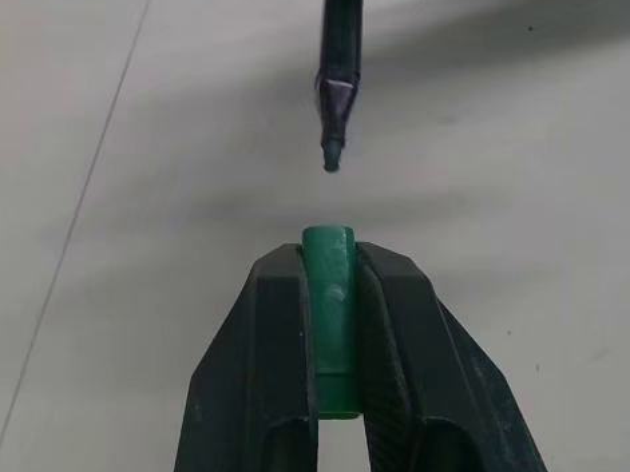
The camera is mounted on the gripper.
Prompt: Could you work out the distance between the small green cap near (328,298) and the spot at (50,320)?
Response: 19.9 centimeters

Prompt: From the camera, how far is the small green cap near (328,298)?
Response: 8.8 centimeters

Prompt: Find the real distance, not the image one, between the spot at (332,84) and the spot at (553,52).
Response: 15.0 centimeters

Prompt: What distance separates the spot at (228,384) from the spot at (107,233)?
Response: 21.6 centimeters

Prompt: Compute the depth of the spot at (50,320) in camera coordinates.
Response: 24.0 centimeters

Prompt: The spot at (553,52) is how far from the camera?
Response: 24.0 centimeters

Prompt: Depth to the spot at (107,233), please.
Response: 26.0 centimeters

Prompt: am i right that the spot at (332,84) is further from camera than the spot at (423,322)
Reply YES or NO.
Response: YES

